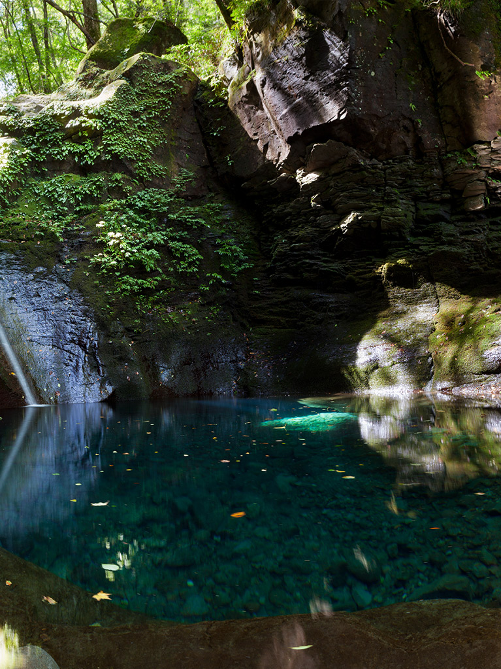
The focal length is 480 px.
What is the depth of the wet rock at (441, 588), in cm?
255.5
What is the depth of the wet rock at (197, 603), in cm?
252.1
